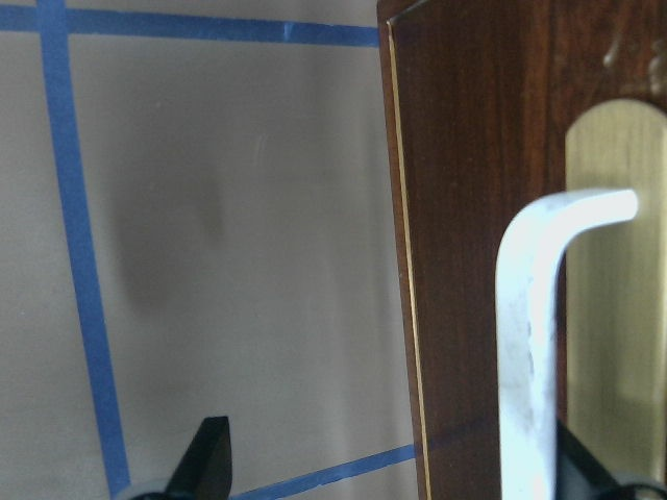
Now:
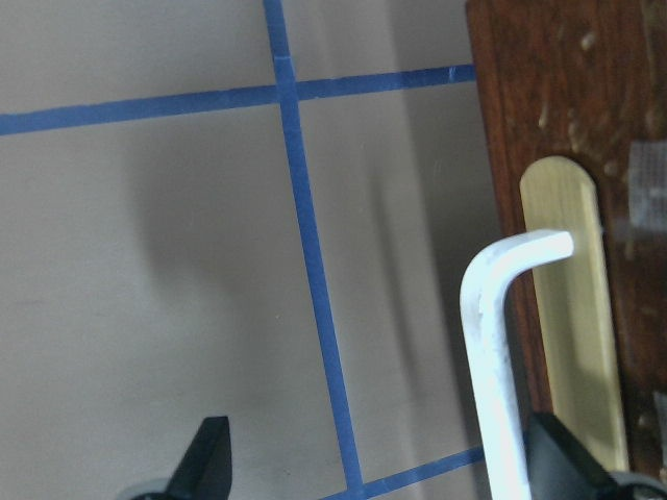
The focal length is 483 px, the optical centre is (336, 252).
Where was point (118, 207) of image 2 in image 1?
out of view
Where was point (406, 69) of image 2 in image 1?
[225, 16]
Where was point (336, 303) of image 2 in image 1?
[109, 299]
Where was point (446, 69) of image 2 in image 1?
[278, 24]
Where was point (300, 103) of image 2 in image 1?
[72, 37]
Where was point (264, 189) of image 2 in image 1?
[10, 143]
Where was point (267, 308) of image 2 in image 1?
[8, 300]
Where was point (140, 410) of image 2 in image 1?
out of view
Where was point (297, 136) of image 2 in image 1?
[64, 80]
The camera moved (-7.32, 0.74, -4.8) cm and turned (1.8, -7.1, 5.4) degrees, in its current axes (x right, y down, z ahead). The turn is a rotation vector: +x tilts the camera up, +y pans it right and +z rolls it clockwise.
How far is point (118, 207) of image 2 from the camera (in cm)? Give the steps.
In image 1: out of view, so can't triangulate
Depth ≈ 24.6 cm
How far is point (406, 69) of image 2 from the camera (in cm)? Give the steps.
In image 1: (225, 16)
Lens distortion: small
Without the rotation = (225, 16) rotated by (-1.8, 7.1, -5.4) degrees = (268, 48)
Parallax in x = 268 - 406 = -138 px
Pixels from centre = 268 - 336 = -68 px
Depth = (focal length · move right - pixels from centre · move ahead) / parallax = (483 · (-7.32) - (-68) · (-4.8)) / (-138) = (-3535.56 - 326.4) / (-138) = -3861.96 / (-138) = 28.0 cm
